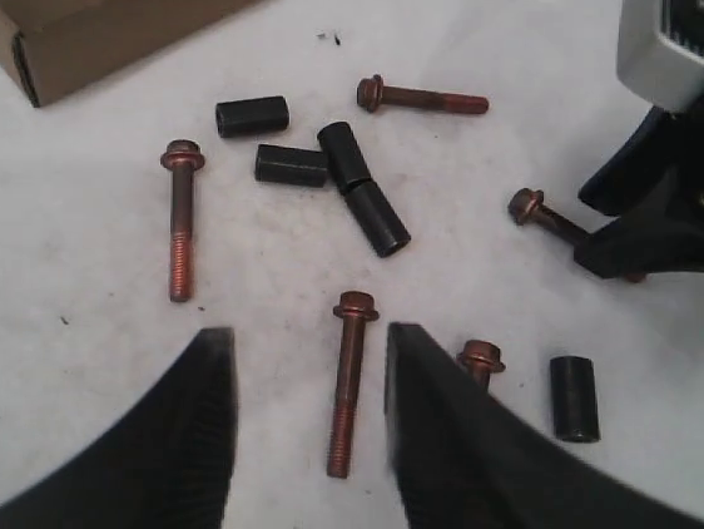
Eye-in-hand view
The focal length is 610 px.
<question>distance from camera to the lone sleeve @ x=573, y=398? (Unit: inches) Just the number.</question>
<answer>10.2</answer>
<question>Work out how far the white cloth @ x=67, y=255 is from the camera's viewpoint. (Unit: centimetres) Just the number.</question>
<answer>25.5</answer>
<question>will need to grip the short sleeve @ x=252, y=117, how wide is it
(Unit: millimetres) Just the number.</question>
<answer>16</answer>
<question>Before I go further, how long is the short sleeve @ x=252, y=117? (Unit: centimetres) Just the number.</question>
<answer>3.5</answer>
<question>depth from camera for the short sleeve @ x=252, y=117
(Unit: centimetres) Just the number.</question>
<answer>28.7</answer>
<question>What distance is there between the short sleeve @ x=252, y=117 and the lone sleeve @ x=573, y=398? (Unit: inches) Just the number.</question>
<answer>7.3</answer>
